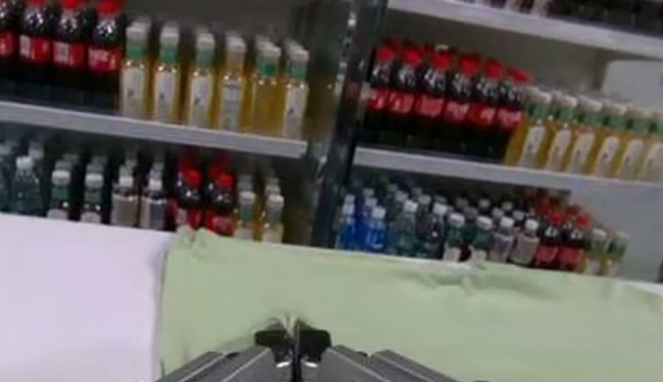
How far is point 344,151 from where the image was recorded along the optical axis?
46.03 inches

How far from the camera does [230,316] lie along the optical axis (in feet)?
1.275

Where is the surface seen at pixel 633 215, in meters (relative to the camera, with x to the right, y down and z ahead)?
(0.855, 0.073, 1.638)

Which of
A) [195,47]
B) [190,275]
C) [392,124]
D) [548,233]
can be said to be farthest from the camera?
[548,233]

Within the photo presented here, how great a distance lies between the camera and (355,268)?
50.5 cm

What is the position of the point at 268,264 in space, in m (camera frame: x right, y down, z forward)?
(-0.057, 0.066, 0.476)

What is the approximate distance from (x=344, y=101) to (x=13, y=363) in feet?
3.013

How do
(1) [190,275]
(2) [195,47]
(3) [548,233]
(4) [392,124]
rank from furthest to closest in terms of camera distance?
(3) [548,233] > (4) [392,124] > (2) [195,47] > (1) [190,275]

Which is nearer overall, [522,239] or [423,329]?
[423,329]

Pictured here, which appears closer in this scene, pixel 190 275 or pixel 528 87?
pixel 190 275

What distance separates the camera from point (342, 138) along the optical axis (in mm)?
1161

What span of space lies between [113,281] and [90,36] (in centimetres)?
85.4

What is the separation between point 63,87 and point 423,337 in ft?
3.223

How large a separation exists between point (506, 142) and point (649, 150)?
1.275ft

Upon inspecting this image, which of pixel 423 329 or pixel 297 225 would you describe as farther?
pixel 297 225

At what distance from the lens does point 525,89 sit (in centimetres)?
142.1

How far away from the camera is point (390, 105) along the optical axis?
4.223 feet

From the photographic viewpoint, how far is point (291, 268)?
47.6 centimetres

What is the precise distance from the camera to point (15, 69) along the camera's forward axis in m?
1.042

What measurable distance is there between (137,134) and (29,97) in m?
0.238

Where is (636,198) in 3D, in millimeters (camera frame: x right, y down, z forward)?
(818, 22, 1554)

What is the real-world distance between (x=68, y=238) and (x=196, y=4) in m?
1.078

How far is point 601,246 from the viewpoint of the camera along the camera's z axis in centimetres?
153.7
